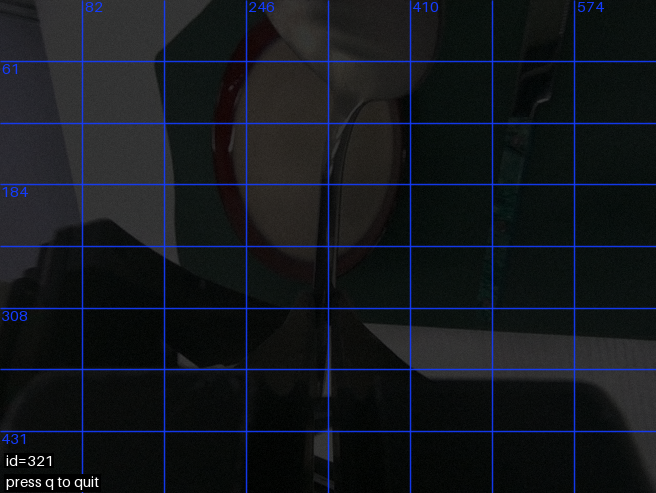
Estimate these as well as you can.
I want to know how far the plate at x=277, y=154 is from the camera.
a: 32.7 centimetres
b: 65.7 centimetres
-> a
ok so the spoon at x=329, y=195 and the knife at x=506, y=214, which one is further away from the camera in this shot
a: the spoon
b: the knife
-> b
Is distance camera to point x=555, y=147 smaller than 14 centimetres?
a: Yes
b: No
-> b
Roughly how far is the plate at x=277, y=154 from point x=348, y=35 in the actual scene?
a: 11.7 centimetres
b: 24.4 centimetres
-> b
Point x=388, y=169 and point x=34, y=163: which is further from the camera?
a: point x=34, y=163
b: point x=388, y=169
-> a
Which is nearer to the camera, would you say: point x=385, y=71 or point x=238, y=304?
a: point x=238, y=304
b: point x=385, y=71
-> b
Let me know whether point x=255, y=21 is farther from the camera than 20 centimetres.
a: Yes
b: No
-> a
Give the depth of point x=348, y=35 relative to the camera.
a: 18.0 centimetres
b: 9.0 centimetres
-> b
